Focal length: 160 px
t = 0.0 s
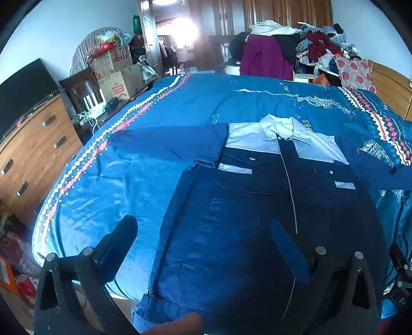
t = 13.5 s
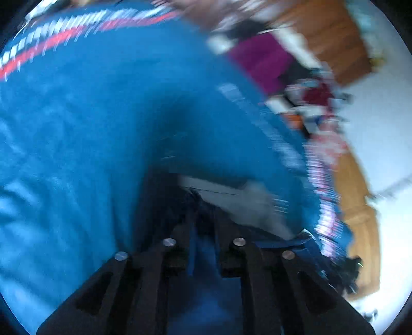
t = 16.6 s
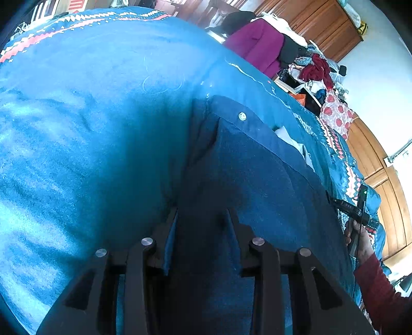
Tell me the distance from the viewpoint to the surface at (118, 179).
about 10 cm
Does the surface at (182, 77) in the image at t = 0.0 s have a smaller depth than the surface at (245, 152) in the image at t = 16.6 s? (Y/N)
N
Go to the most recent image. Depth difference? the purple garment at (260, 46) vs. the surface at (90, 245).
about 89 cm
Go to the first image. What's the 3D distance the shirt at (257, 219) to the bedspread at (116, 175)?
about 37 cm
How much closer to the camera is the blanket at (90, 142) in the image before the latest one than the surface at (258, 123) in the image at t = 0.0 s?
37 cm
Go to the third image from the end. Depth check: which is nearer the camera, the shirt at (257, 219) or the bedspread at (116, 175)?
the shirt
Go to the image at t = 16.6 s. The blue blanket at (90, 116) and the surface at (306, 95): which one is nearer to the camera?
the blue blanket at (90, 116)
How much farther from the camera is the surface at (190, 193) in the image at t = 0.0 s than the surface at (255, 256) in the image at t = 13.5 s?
27 cm
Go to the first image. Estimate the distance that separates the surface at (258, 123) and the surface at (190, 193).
about 36 cm
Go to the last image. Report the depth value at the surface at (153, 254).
about 7 cm
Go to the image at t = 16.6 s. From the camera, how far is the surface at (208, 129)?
about 17 cm
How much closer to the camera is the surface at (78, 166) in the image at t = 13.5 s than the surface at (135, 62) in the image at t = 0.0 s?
144 cm
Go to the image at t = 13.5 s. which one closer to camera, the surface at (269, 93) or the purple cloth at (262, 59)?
the purple cloth at (262, 59)
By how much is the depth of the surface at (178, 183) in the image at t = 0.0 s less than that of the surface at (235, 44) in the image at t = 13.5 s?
60 cm
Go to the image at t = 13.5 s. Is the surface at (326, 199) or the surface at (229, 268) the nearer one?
the surface at (229, 268)
